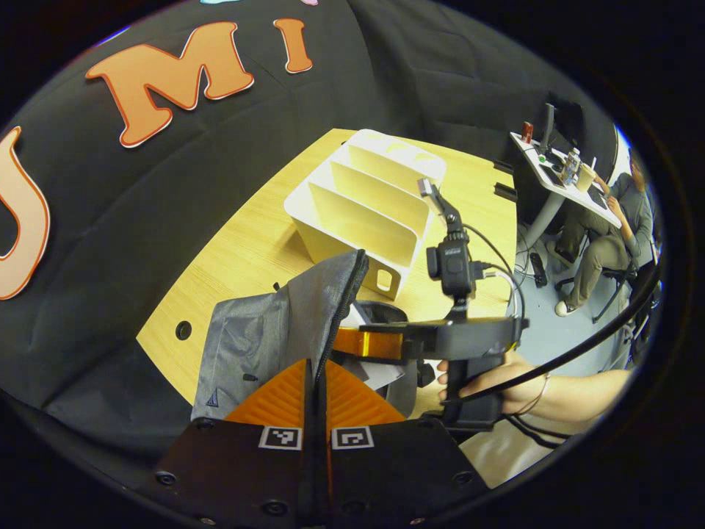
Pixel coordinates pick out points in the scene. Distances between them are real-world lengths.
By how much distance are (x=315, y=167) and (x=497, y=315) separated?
739 millimetres

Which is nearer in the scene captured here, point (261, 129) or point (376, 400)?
point (376, 400)

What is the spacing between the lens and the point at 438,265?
0.750ft

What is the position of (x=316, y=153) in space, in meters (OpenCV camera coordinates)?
(-0.119, -0.479, 0.789)

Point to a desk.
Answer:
(553,176)

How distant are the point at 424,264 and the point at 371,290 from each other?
0.146 meters

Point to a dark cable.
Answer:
[582,347]

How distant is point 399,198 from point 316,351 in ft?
1.356

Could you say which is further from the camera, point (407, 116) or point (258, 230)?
point (407, 116)

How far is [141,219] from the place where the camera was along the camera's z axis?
0.333 m

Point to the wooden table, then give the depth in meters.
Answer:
(252, 234), 0.593 meters

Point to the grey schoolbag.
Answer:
(252, 345)

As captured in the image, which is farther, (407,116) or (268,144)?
(407,116)

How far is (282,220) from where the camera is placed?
61.6 centimetres

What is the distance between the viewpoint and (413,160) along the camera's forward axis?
0.542 meters

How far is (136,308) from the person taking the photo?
0.400m

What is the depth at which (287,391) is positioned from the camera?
0.099 meters

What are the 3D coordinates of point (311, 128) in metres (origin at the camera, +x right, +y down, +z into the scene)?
(-0.129, -0.580, 0.737)

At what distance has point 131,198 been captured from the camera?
0.931ft

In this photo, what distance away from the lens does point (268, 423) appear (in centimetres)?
7.0

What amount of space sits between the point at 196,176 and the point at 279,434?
1.923 ft
